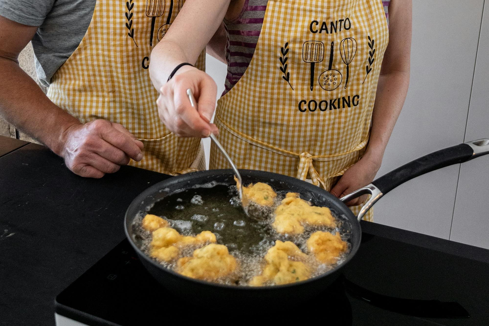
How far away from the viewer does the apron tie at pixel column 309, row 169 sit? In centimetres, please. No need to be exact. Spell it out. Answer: One hundred seven centimetres
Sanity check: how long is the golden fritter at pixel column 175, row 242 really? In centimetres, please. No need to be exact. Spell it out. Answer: Seven centimetres
